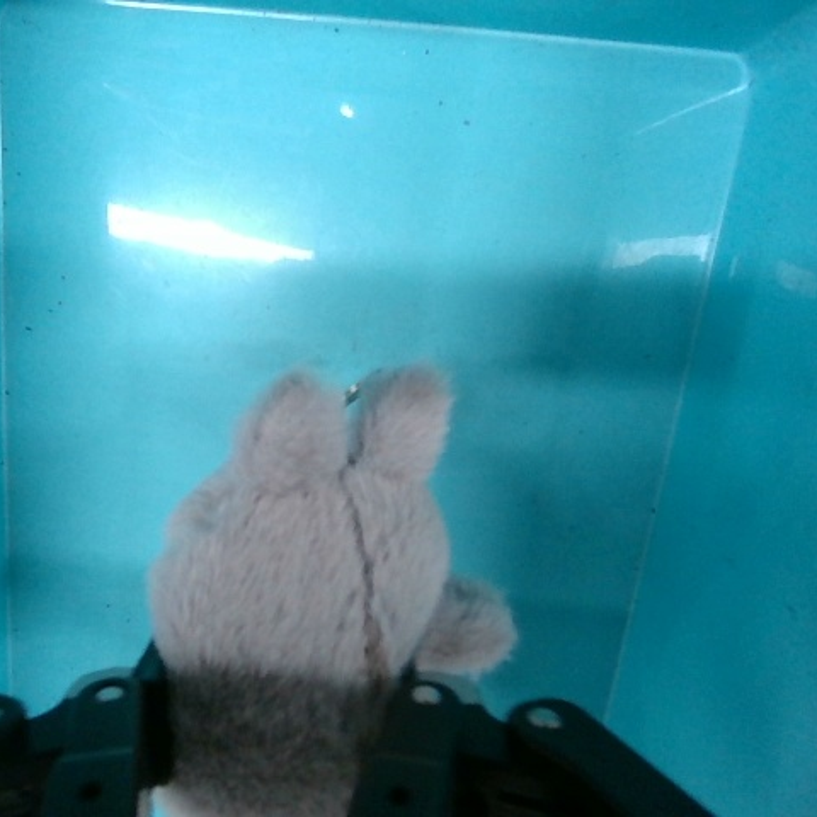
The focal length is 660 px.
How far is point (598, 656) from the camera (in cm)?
22.9
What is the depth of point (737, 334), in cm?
18.5
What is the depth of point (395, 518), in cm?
13.1
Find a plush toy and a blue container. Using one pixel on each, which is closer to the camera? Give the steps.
Plush toy: pixel (303, 586), depth ≈ 12.5 cm
Blue container: pixel (72, 220), depth ≈ 20.3 cm
Depths: 12.5 < 20.3
Closer to the camera: plush toy
